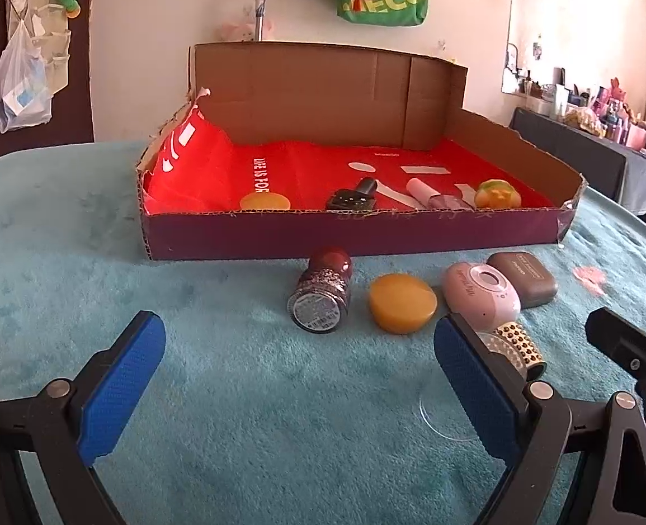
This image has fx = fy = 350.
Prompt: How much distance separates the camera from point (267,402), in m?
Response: 0.138 m

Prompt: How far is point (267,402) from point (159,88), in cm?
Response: 133.4 cm

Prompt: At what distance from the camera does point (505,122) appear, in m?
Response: 1.320 m

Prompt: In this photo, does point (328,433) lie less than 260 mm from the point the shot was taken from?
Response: yes

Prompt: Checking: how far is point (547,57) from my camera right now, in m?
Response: 1.149 m

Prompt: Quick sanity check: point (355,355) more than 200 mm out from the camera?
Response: no

